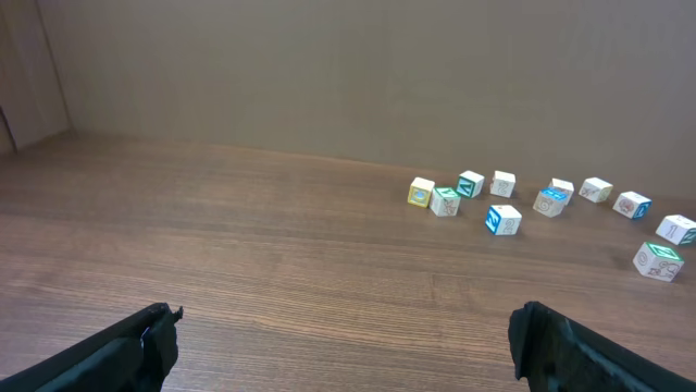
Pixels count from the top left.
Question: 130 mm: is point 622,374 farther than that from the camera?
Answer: no

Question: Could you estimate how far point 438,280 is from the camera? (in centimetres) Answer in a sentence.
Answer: Point 438,280 lies at roughly 38.1 cm from the camera.

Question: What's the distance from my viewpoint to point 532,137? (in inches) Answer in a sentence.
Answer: The range from the camera to point 532,137 is 23.5 in.

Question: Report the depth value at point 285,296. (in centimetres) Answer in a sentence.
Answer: From where the picture was taken, point 285,296 is about 33.9 cm away.

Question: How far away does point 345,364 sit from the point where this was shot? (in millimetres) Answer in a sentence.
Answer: From the viewpoint of this photo, point 345,364 is 282 mm away.

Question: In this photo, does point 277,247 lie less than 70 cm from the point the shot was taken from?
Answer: yes

